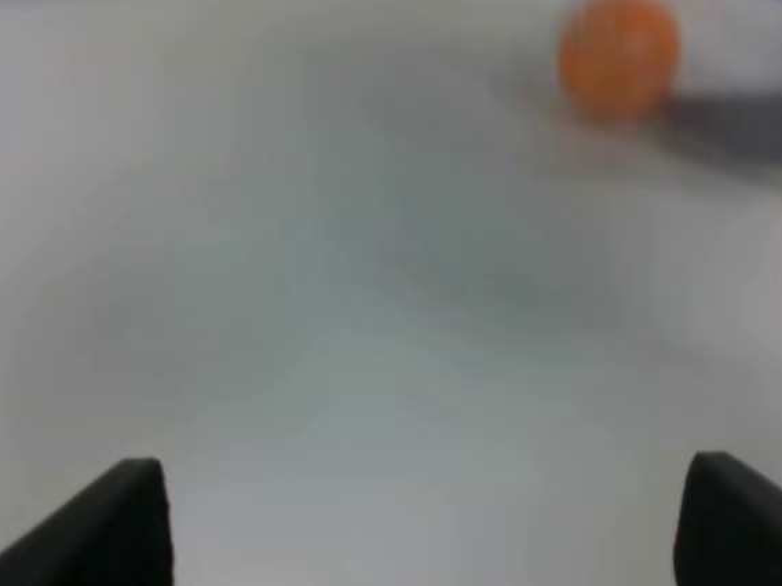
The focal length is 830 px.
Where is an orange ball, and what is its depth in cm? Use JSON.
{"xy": [620, 46], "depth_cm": 53.7}
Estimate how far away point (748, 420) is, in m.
0.417
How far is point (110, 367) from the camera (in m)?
0.454
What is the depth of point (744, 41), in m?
0.576
